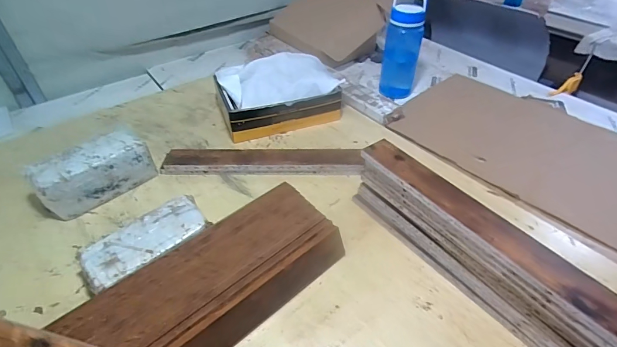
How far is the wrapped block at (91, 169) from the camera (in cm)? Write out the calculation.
Opposite edges: (37, 197), (149, 150)
Actual span ≈ 25.6 cm
Apparent span = sqrt((149 - 37)^2 + (197 - 150)^2) = 121 px
Focal length ≈ 360 px
Depth = focal length * actual span / apparent span = 360 * 25.6 / 121 = 76.2 cm
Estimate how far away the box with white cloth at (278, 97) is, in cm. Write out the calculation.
Opposite edges: (220, 107), (343, 79)
Actual span ≈ 34.3 cm
Apparent span = sqrt((343 - 220)^2 + (107 - 79)^2) = 126 px
Depth = focal length * actual span / apparent span = 360 * 34.3 / 126 = 98.0 cm
